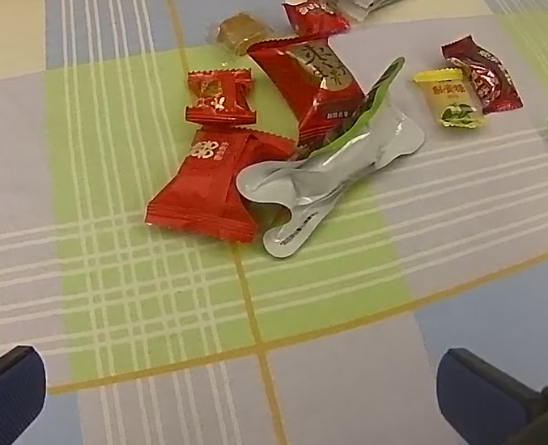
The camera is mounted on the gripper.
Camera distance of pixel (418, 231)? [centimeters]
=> 28.7 cm.
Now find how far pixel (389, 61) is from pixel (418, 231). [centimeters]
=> 11.4 cm.
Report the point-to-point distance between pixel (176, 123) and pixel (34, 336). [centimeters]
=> 12.8 cm.
